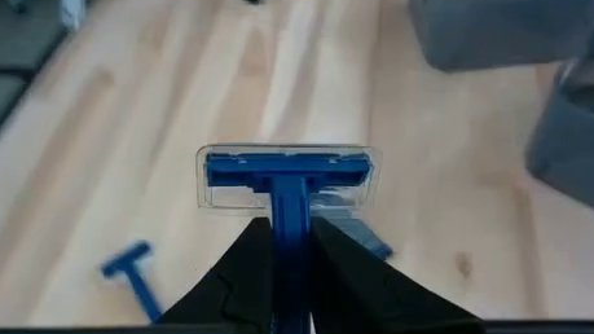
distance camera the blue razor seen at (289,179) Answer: 10.4 centimeters.
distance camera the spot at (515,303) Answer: 28.5 centimeters.
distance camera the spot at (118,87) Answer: 43.9 centimeters.
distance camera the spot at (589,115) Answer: 26.7 centimeters.
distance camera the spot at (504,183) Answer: 33.8 centimeters.
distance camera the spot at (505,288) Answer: 29.2 centimeters.
